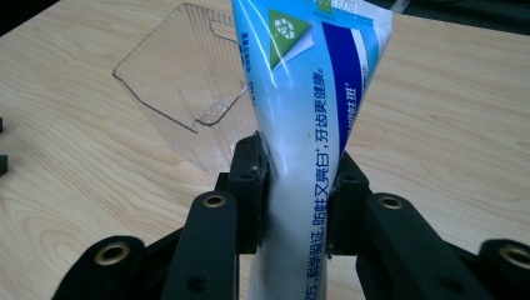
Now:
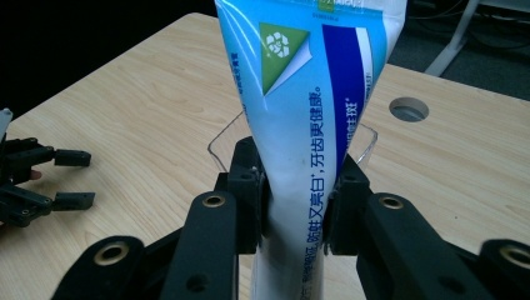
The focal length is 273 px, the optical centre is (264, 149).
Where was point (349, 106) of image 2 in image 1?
moved
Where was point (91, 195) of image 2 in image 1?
[3, 159]
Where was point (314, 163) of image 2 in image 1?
moved
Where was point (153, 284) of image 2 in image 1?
on the gripper
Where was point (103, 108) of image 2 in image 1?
[17, 71]
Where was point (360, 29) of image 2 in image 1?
moved
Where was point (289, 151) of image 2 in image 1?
moved
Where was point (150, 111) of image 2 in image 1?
[73, 69]
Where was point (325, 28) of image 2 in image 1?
moved
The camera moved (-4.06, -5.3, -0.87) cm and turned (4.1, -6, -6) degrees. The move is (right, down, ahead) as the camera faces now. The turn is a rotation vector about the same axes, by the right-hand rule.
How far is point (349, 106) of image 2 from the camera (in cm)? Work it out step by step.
Same point in image 1: it moved, so can't triangulate
Estimated depth ≈ 6.9 cm
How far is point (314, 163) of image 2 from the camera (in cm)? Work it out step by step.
Same point in image 1: it moved, so can't triangulate
Estimated depth ≈ 7.2 cm
